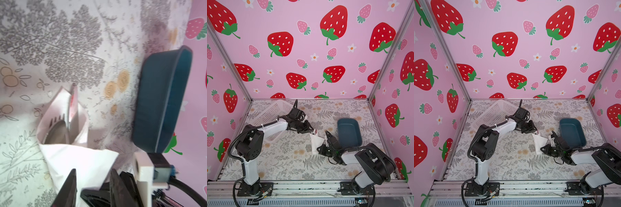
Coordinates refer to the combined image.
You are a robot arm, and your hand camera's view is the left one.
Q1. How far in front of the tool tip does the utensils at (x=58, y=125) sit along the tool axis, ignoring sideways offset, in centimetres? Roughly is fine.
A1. ~6cm.

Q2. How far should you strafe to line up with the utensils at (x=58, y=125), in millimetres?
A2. 44mm to the left.

